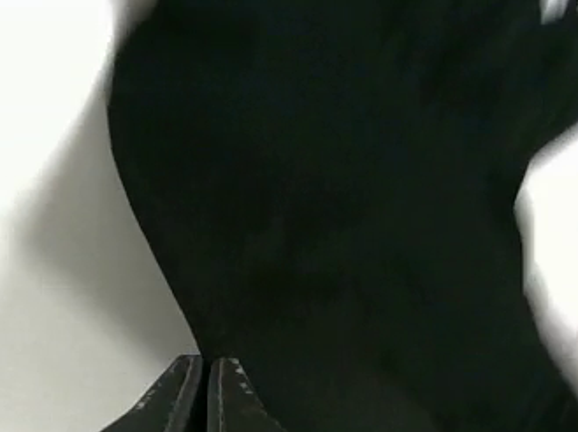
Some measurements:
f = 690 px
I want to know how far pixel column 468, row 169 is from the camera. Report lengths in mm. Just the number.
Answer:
376
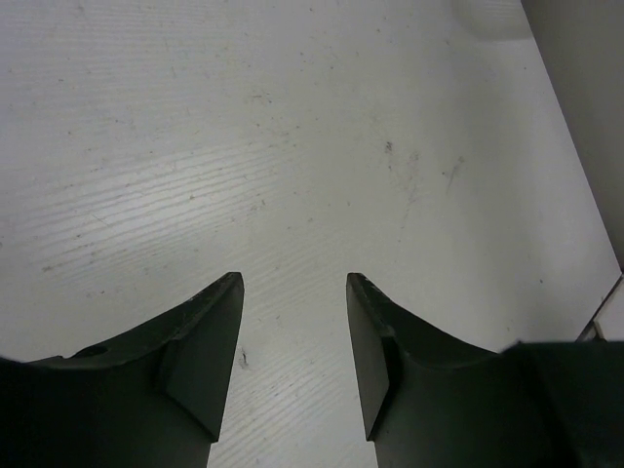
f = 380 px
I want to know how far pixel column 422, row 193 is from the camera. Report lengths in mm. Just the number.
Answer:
320
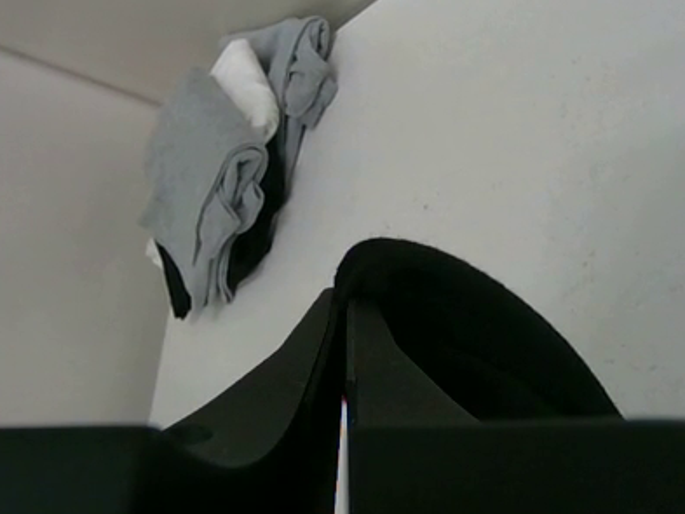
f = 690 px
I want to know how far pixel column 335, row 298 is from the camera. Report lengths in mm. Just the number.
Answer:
139
